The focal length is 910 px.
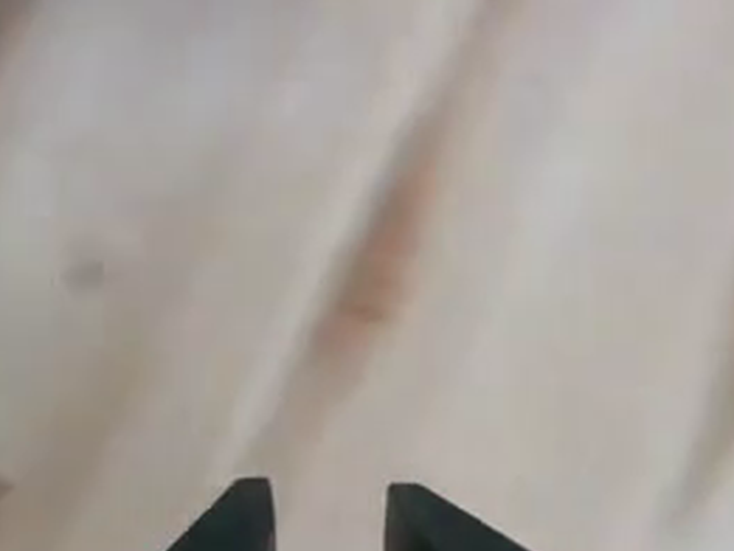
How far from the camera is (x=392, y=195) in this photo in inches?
8.61

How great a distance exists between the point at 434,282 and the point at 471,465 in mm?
44

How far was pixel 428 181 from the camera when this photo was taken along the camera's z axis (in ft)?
0.728

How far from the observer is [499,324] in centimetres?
22.4

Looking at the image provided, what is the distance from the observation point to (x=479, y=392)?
0.221 m

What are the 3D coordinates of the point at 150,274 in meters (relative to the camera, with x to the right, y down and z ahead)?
(-0.048, 0.000, 0.199)

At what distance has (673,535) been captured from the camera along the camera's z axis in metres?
0.233

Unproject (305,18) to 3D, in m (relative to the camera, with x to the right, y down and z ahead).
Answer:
(-0.015, -0.059, 0.217)

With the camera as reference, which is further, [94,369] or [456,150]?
[456,150]

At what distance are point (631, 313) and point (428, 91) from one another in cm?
7.4

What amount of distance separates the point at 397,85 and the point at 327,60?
1.8 centimetres

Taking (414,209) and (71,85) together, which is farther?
(414,209)

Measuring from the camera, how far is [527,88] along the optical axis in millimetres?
233

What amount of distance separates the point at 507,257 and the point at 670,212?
1.79 inches

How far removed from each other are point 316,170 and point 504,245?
49 mm

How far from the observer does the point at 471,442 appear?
0.717 ft

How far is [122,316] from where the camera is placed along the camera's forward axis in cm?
19.6

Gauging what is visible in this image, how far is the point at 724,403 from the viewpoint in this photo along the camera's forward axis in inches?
9.48

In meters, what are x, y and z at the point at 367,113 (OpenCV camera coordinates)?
(-0.001, -0.037, 0.219)

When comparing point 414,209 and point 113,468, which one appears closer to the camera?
point 113,468

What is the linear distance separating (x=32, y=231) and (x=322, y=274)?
66 millimetres
